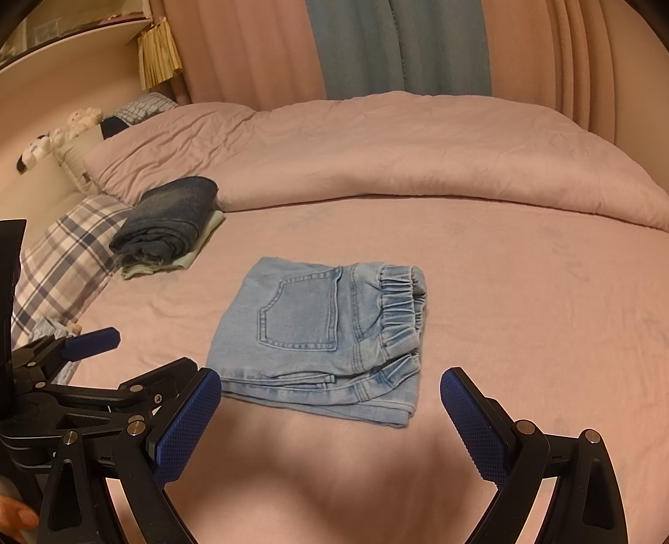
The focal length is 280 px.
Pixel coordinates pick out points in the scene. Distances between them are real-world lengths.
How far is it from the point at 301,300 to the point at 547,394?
0.953ft

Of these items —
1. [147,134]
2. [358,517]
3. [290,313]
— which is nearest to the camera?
[358,517]

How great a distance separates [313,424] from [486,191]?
0.468m

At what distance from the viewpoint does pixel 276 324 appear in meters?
0.309

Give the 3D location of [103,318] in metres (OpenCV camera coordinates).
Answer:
(-0.485, 0.089, 0.430)

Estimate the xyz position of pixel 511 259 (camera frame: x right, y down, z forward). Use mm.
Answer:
(251, -21, 339)

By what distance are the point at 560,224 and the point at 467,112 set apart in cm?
59.3

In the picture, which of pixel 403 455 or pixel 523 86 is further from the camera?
pixel 523 86

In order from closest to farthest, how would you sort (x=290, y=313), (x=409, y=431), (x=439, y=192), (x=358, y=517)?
(x=358, y=517)
(x=409, y=431)
(x=290, y=313)
(x=439, y=192)

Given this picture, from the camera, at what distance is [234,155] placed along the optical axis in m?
0.778

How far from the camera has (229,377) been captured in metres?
0.264

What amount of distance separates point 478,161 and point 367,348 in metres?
0.412

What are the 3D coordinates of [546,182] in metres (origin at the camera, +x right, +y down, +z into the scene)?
(0.392, -0.173, 0.385)

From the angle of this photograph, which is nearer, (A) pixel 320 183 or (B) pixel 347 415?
(B) pixel 347 415

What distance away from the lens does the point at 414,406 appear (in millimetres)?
208

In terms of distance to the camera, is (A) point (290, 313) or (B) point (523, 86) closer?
(A) point (290, 313)

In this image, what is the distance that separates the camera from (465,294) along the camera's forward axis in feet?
1.026

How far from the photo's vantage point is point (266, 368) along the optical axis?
0.265 meters

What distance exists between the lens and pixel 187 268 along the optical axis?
49.0cm

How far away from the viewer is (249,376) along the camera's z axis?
26.2 centimetres

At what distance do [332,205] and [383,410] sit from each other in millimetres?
417

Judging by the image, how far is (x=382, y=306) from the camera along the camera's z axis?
259 millimetres

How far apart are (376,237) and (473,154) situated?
25.8 centimetres
